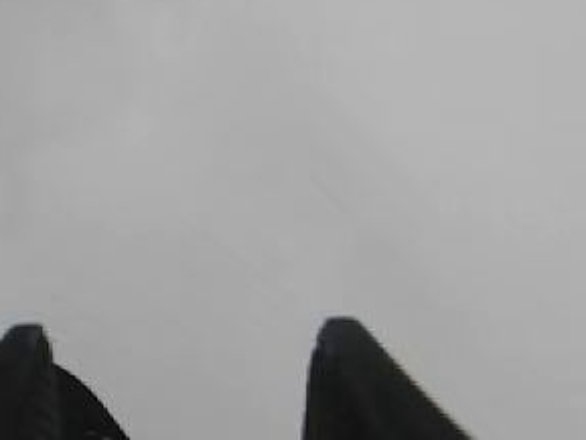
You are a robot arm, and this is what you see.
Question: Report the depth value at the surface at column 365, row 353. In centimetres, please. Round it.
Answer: approximately 11 cm

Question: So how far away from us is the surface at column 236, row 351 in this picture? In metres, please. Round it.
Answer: approximately 0.36 m

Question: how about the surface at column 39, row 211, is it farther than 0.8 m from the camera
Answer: no

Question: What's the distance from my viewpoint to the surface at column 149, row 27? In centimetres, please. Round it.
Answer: approximately 35 cm

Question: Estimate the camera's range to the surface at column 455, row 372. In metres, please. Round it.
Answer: approximately 0.36 m

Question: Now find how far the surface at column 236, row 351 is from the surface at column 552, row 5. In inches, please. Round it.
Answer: approximately 6 in

